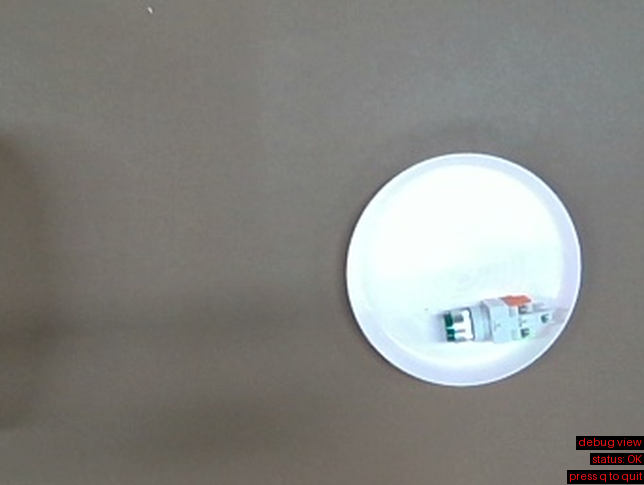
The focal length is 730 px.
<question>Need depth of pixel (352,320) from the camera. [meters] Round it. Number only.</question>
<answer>0.60</answer>
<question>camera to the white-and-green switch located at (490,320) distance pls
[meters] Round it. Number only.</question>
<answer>0.56</answer>
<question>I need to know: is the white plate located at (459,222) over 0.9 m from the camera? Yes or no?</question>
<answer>No.</answer>
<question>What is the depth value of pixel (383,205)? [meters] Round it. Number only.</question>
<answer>0.59</answer>
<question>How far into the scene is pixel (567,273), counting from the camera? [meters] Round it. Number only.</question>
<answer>0.58</answer>
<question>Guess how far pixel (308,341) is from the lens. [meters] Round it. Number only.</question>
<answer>0.60</answer>
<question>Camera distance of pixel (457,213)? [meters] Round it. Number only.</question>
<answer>0.59</answer>
